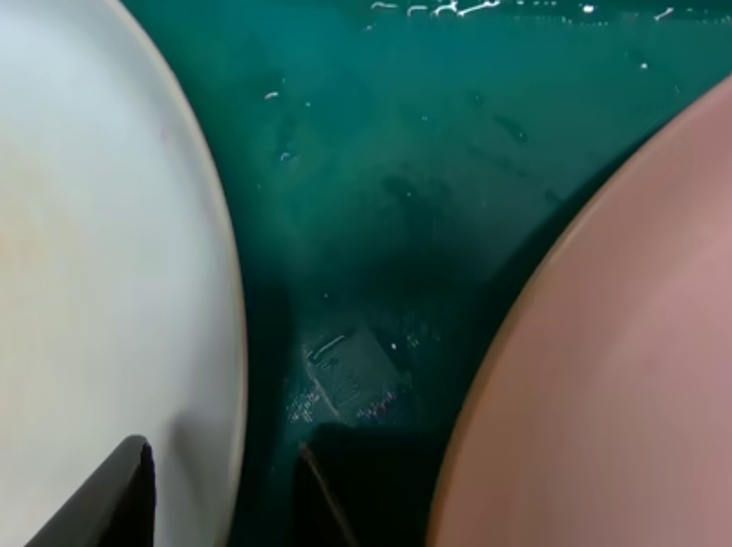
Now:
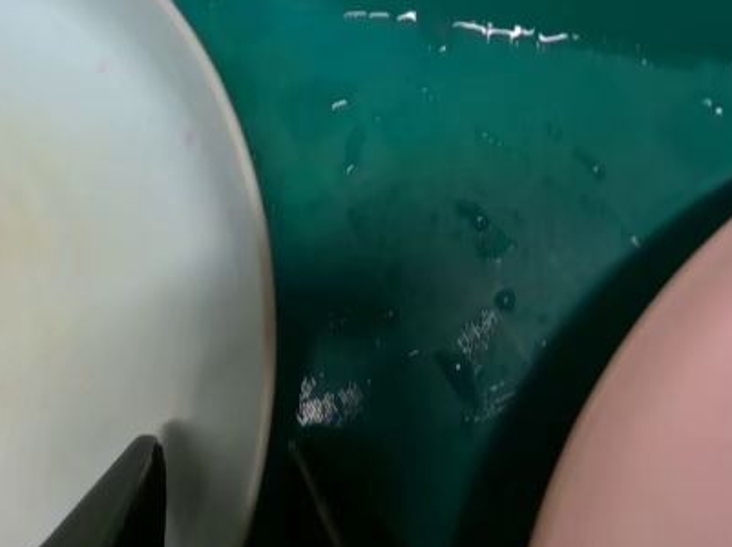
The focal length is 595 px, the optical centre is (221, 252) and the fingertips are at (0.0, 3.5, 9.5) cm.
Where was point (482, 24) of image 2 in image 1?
[402, 2]
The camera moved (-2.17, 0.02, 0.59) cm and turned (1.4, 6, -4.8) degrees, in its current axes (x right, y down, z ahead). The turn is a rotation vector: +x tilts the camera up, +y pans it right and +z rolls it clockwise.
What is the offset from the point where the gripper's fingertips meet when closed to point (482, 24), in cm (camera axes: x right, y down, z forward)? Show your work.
Match in image 1: (402, 2)
Lens distortion: small
Corrected for the turn = (402, 2) rotated by (-1.4, -6, 4.8) degrees = (353, 38)
Disparity in x = 353 - 482 = -129 px
Pixels from centre = 353 - 221 = 132 px
Depth = (focal length * move right - pixels from centre * move ahead) / disparity = (595 * (-2.17) - 132 * 0.59) / (-129) = (-1291.15 - 77.88) / (-129) = -1369.03 / (-129) = 10.6 cm
Right of the camera = (x - centre x) * depth / focal length = (482 - 221) * 10.6 / 595 = 4.6 cm
Down from the camera = (y - centre y) * depth / focal length = (24 - 252) * 10.6 / 595 = -4.1 cm
Offset = (right, down, depth) - fingertips = (4.6, -4.1, 10.6) - (0.0, 3.5, 9.5) = (4.6, -7.6, 1.1) cm
Between the fingers? no
